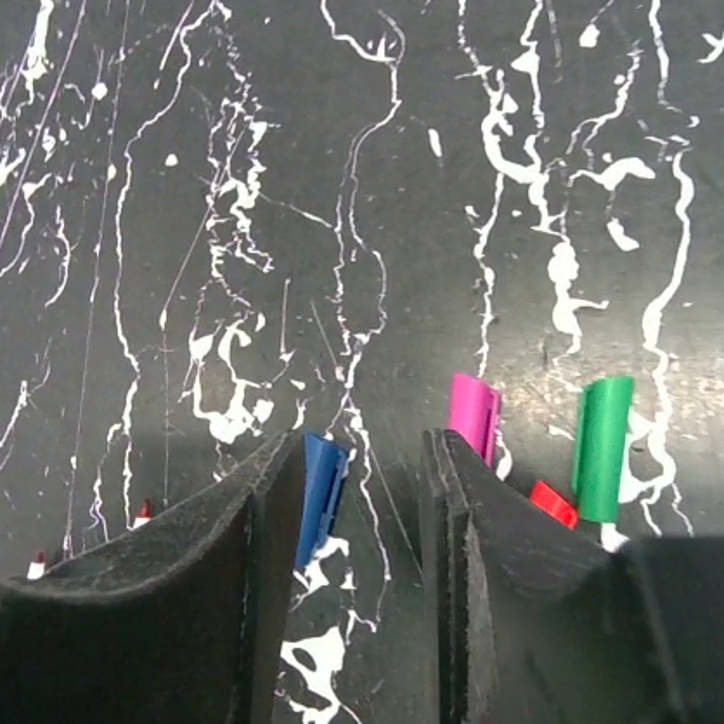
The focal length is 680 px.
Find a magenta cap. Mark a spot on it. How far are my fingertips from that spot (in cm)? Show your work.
Where the fingertips would meet: pixel (360, 441), depth ≈ 14.9 cm
Magenta cap: pixel (475, 402), depth ≈ 20.3 cm
Ahead = object depth - fingertip depth = 20.3 - 14.9 = 5.4 cm
Right of the fingertips ≈ 3.1 cm
Down from the fingertips ≈ -0.6 cm
Distance = √(ahead² + right² + down²) = √(5.4² + 3.1² + (-0.6)²) = 6.3 cm
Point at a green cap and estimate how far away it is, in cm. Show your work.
Pixel: (607, 400)
Edge pixels: (590, 520), (608, 378)
Size in the image = √((608 - 590)² + (520 - 378)²) = 143 px
Real size ≈ 4.1 cm
Depth = focal length × real size / size in the image = 680 × 4.1 / 143 = 19.5 cm
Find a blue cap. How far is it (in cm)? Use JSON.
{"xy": [324, 461], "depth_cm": 21.5}
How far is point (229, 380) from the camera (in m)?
0.24
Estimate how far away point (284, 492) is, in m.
0.12
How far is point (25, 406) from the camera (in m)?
0.26
